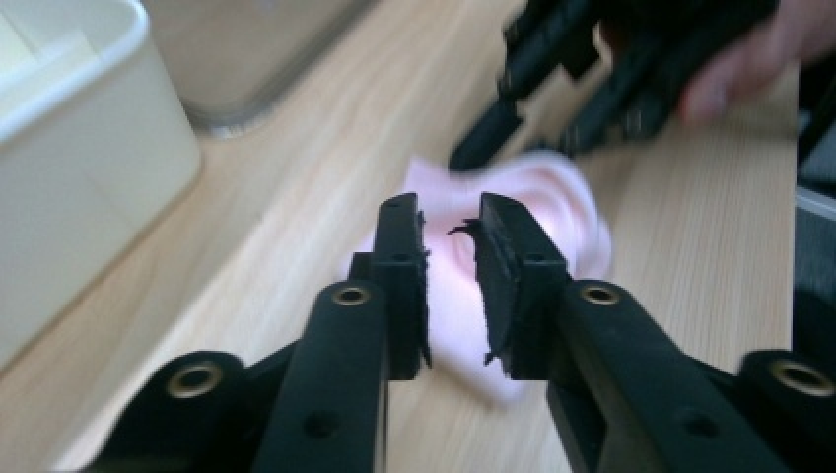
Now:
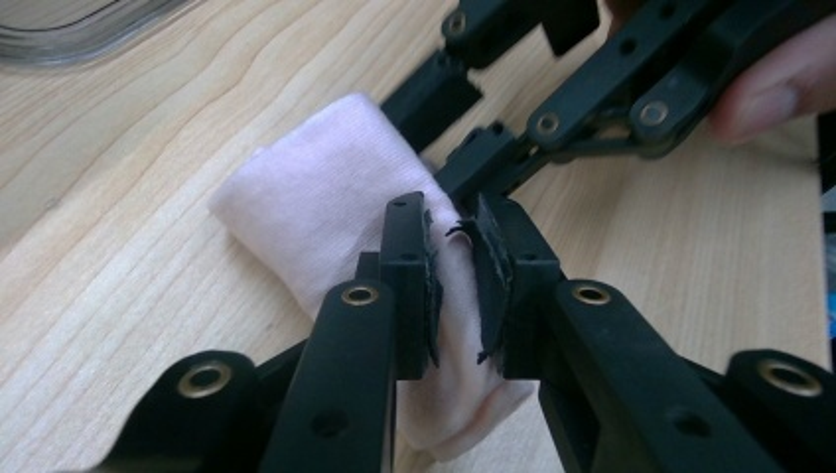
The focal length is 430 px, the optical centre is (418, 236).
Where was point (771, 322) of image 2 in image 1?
[747, 261]
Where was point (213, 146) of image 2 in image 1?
[344, 175]
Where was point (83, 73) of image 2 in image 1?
[255, 136]
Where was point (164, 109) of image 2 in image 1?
[309, 154]
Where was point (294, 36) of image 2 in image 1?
[381, 91]
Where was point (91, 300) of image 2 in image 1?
[296, 275]
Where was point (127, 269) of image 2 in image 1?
[311, 256]
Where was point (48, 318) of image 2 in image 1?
[275, 286]
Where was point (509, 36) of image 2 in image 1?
[536, 84]
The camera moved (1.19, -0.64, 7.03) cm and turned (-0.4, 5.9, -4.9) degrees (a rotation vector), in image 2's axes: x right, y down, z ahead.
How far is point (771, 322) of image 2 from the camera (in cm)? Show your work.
In image 1: (747, 261)
Lens distortion: small
Without the rotation = (747, 261) rotated by (0.4, -5.9, 4.9) degrees = (679, 281)
Parallax in x = 679 − 771 = -92 px
Pixels from centre = 679 − 418 = 261 px
Depth = (focal length × move right − pixels from centre × move ahead) ÷ parallax = (430 × 1.19 − 261 × 7.03) ÷ (-92) = (511.7 − 1834.83) ÷ (-92) = -1323.13 ÷ (-92) = 14.4 cm
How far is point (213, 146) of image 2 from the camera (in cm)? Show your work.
In image 1: (344, 175)
Lens distortion: small
Without the rotation = (344, 175) rotated by (0.4, -5.9, 4.9) degrees = (303, 162)
Parallax in x = 303 − 213 = 90 px
Pixels from centre = 303 − 418 = -115 px
Depth = (focal length × move right − pixels from centre × move ahead) ÷ parallax = (430 × 1.19 − (-115) × 7.03) ÷ 90 = (511.7 − (-808.45)) ÷ 90 = 1320.15 ÷ 90 = 14.7 cm
